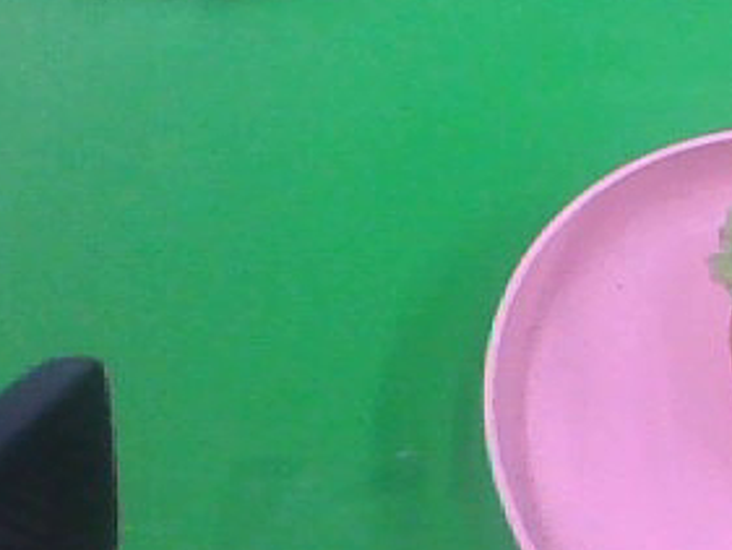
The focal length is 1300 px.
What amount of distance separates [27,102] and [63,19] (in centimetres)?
4.7

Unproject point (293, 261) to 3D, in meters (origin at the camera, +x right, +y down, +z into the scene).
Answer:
(-0.025, -0.005, 0.455)

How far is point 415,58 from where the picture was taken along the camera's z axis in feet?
1.665

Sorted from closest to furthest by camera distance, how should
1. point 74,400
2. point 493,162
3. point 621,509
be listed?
point 74,400 → point 621,509 → point 493,162

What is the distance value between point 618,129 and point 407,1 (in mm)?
110

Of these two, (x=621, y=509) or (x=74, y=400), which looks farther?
(x=621, y=509)

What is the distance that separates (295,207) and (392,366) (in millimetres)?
77

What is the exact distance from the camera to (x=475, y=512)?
1.292 ft

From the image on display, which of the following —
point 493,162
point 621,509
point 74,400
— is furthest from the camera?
point 493,162

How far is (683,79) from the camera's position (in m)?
0.487

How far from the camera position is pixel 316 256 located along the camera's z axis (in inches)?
17.94

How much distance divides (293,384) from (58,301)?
0.292ft

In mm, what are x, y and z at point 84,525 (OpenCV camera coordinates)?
(-23, 21, 117)

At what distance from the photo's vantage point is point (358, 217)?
46.4 cm

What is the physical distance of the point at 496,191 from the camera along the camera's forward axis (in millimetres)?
464

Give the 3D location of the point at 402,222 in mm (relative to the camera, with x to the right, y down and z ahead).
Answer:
(13, -18, 460)

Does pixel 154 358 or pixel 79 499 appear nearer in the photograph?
pixel 79 499

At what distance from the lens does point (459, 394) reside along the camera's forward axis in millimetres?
418

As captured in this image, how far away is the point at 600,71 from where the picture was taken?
0.494 metres

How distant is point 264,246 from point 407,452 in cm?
9.6

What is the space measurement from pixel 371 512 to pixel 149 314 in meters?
0.106

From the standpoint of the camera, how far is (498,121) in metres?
0.484

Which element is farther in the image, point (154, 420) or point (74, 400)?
point (154, 420)
